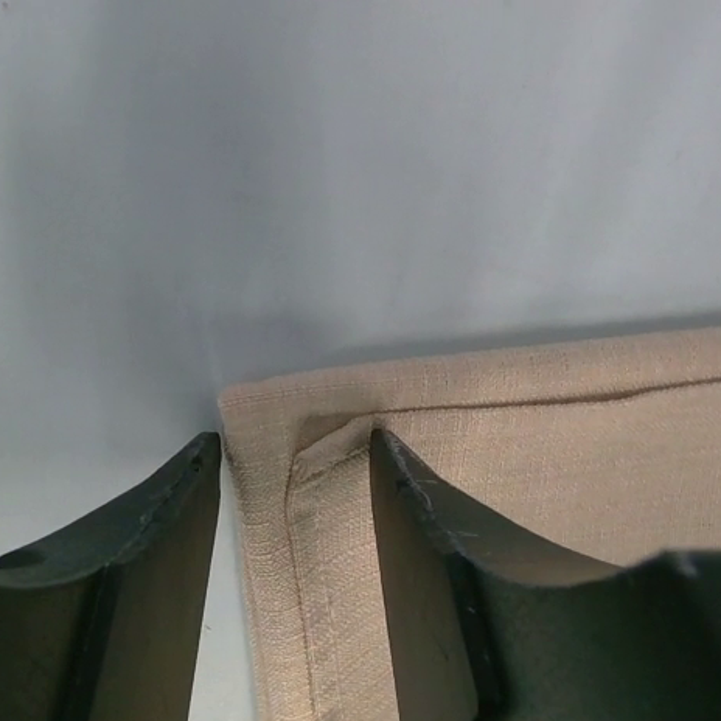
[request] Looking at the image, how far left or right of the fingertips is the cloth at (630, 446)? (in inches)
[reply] Estimate: 3.8 in right.
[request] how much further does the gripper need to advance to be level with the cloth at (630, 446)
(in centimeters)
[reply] About 0.9 cm along the axis.
